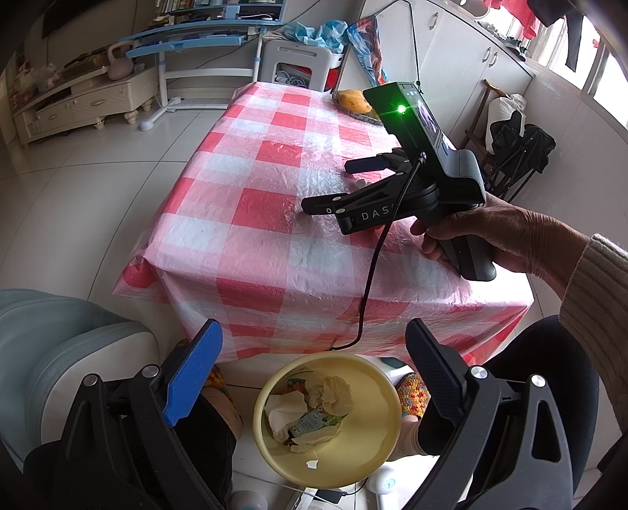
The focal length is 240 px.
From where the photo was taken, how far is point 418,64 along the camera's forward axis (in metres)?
0.920

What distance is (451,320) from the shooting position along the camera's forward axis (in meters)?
0.247

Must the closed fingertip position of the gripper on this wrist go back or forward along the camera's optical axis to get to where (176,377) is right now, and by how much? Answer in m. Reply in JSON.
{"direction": "back", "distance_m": 0.062}

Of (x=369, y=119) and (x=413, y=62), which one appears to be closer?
(x=369, y=119)

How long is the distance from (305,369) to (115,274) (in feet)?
2.055

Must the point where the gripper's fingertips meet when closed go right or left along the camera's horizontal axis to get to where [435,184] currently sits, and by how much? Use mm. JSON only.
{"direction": "right", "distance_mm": 94}

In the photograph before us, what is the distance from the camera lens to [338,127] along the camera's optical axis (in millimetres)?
385

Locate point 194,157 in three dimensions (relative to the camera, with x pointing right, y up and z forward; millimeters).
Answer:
(-146, 122, 259)

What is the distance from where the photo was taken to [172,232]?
0.194 metres

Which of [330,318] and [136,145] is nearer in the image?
[330,318]

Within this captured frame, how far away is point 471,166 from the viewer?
162 millimetres

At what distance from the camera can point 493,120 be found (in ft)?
3.186

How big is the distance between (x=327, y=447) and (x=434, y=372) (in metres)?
0.475

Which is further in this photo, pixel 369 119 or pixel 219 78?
pixel 219 78

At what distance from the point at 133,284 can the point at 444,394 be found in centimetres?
25.9

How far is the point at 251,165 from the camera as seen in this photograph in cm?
27.2

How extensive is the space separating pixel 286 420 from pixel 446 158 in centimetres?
50.0

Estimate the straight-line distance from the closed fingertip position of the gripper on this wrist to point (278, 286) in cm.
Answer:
7.0

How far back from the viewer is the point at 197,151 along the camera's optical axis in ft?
0.878

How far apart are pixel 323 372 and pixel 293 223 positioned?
0.342 meters

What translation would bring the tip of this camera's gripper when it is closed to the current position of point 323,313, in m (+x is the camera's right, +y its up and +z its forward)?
(0.011, -0.020, 0.093)

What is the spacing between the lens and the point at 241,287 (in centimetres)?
19.1

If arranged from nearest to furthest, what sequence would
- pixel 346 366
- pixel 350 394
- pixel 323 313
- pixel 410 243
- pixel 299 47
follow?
pixel 323 313 → pixel 410 243 → pixel 346 366 → pixel 350 394 → pixel 299 47

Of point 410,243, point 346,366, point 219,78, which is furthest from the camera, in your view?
point 219,78

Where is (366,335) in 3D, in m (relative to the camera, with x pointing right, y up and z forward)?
(0.068, -0.101, 0.287)

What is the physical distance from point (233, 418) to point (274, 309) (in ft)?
1.089

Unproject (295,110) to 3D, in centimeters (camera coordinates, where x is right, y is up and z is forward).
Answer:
(-3.0, 26.7, 39.2)
